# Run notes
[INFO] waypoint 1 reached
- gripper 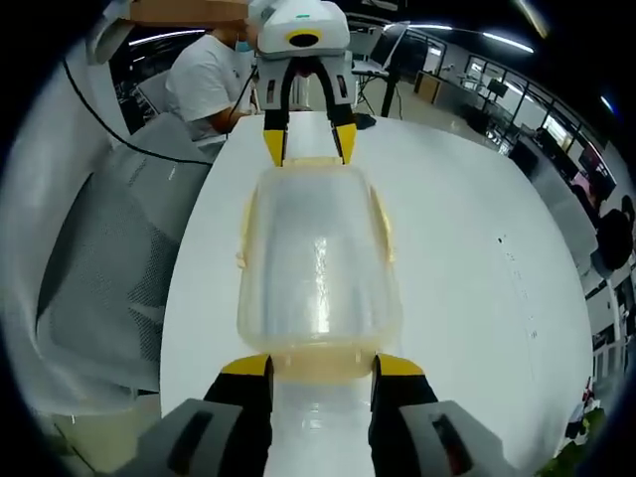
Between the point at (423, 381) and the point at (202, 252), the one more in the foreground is the point at (423, 381).
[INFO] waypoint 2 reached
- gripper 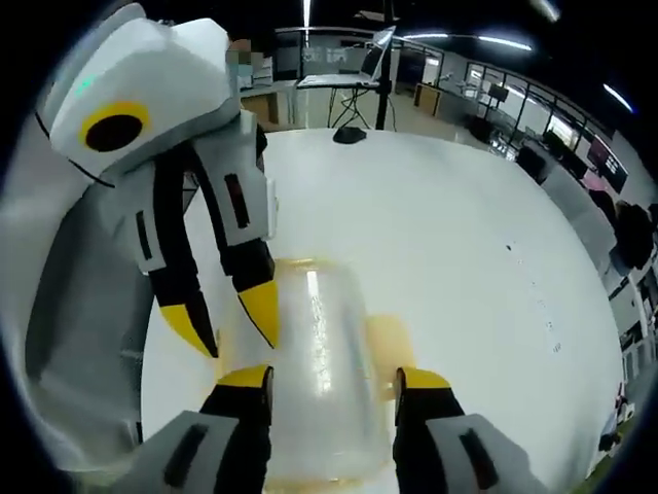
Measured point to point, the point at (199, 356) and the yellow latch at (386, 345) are 20.4 centimetres apart.
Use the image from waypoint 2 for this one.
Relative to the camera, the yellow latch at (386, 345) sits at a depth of 21.2 centimetres.
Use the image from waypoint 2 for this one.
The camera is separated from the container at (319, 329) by 22.1 centimetres.
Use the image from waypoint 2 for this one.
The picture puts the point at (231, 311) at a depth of 22.8 centimetres.
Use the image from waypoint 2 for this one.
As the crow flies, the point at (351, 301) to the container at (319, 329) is 4.9 centimetres.
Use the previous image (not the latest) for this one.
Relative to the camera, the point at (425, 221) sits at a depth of 32.2 centimetres.
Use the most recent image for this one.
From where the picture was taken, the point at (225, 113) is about 6.9 centimetres away.
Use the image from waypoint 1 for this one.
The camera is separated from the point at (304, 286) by 19.7 centimetres.
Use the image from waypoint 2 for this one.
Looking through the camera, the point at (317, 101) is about 273.9 centimetres away.
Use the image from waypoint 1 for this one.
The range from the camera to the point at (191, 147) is 33.3 centimetres.
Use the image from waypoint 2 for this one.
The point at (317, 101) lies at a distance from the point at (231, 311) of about 362.2 centimetres.
